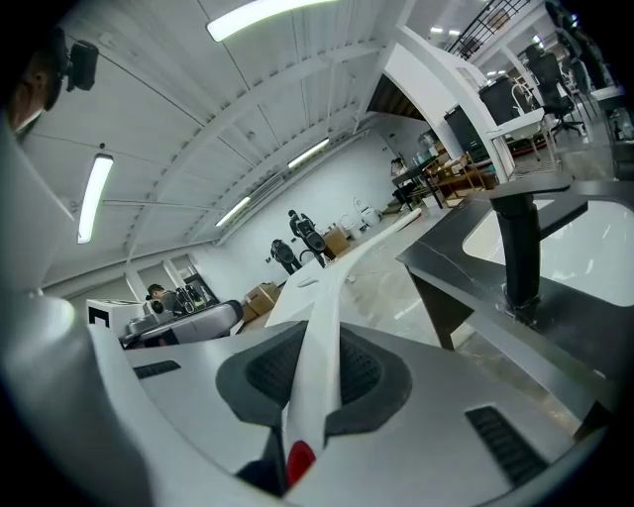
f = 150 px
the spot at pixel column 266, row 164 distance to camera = 305 cm
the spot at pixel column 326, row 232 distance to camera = 463 cm
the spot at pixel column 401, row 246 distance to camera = 217 cm
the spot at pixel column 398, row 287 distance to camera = 147 cm
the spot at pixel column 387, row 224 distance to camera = 357 cm
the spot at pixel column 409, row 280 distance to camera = 144 cm
